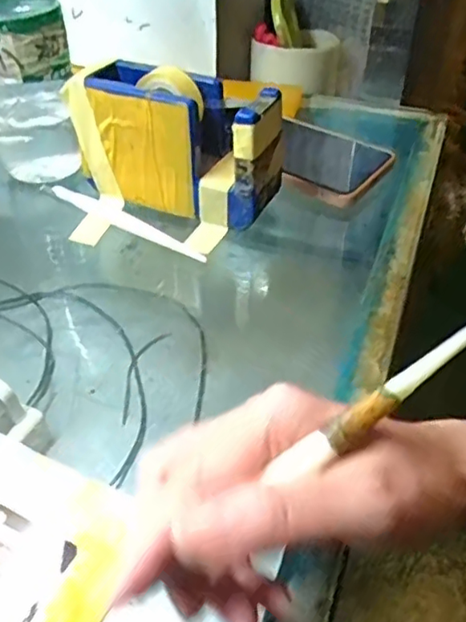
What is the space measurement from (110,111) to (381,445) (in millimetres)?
279

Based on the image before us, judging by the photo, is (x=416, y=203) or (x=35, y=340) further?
(x=35, y=340)

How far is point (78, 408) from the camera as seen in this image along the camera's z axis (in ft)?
1.647

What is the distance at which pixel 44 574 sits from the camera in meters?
0.222

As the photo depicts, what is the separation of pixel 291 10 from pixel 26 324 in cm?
39.7

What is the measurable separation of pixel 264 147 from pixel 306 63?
0.235 metres

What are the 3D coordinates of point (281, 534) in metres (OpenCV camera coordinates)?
(0.013, 0.061, 0.166)

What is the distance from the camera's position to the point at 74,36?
23.41 inches

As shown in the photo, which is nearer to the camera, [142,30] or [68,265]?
[68,265]

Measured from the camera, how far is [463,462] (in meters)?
0.210

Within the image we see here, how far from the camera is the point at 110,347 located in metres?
0.555

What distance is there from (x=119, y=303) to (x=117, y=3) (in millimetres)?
281

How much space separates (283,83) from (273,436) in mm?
455

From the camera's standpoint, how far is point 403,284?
0.358 meters

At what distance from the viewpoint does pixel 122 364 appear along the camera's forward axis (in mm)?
538

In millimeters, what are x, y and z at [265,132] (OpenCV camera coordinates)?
(19, -105, 351)

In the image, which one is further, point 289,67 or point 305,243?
point 305,243

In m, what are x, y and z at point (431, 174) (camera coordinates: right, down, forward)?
(0.150, -0.103, 0.454)

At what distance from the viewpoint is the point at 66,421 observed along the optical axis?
49.1 cm

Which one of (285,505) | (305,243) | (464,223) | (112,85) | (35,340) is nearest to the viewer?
(285,505)

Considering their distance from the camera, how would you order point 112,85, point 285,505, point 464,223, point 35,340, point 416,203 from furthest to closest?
point 35,340, point 464,223, point 416,203, point 112,85, point 285,505

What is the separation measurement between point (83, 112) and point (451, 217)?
0.933ft

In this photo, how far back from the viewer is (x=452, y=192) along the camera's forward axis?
1.539ft
